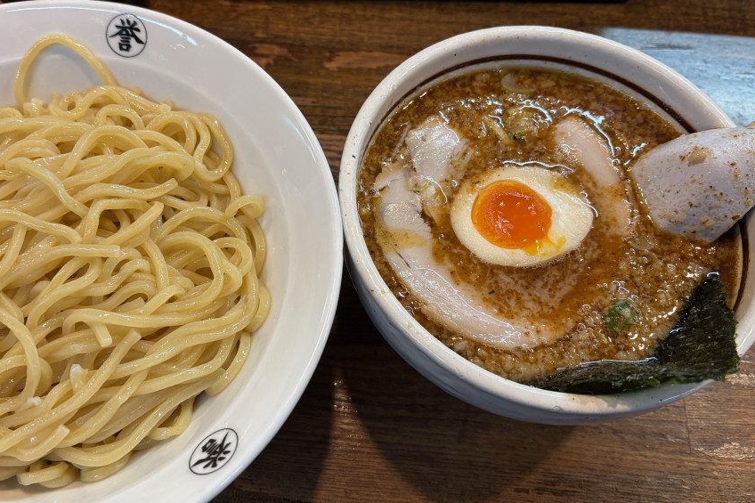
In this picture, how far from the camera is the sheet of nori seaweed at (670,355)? roughly 10.1 inches
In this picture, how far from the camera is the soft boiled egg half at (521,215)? roughly 11.2 inches
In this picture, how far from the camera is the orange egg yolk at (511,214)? roughly 11.2 inches
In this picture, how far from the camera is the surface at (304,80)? roughly 15.0 inches
